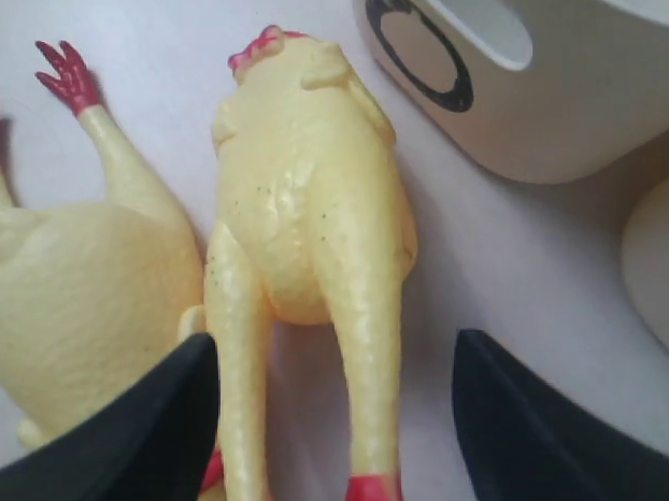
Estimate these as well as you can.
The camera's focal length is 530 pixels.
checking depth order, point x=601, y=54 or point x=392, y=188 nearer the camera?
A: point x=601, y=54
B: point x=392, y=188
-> A: point x=601, y=54
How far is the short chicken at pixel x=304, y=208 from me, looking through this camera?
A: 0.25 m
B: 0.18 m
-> B: 0.18 m
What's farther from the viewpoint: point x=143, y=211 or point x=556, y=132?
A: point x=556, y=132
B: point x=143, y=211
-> B: point x=143, y=211
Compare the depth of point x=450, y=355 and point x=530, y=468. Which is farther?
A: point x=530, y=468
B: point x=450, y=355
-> B: point x=450, y=355
